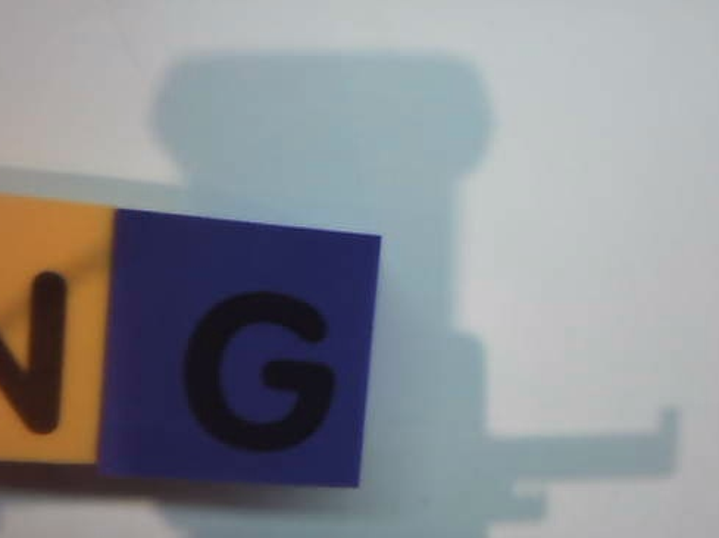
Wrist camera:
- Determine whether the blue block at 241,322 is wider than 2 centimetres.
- Yes.
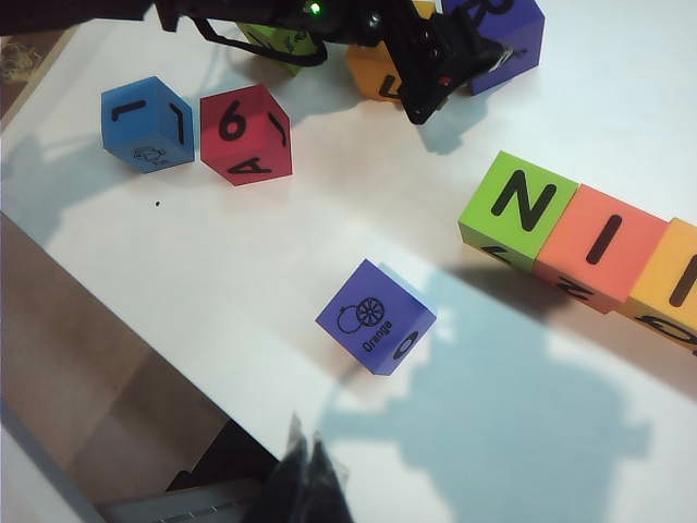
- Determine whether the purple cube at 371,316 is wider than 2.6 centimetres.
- Yes.
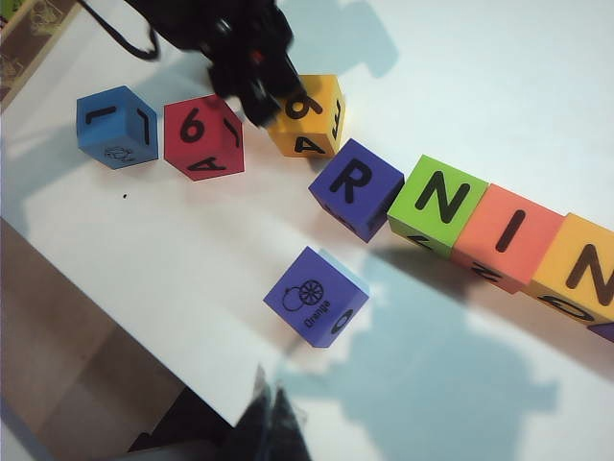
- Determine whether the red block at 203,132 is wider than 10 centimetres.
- No.
